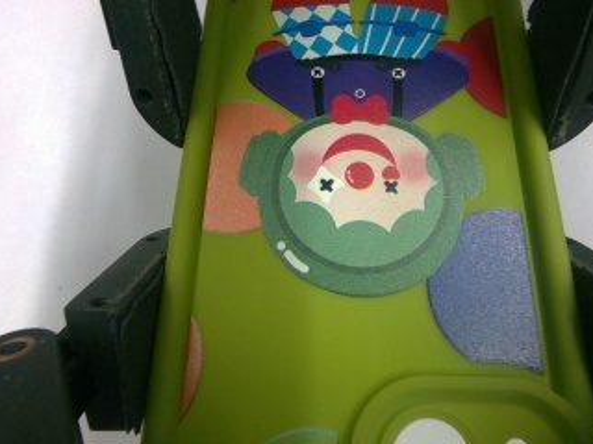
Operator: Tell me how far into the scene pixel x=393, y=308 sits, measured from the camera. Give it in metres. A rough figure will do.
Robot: 0.07
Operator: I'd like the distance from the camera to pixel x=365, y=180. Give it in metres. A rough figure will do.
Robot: 0.07
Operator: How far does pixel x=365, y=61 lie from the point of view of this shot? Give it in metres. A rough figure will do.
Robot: 0.08
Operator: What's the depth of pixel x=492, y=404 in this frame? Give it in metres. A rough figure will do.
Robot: 0.06
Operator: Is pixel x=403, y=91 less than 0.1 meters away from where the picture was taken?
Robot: yes
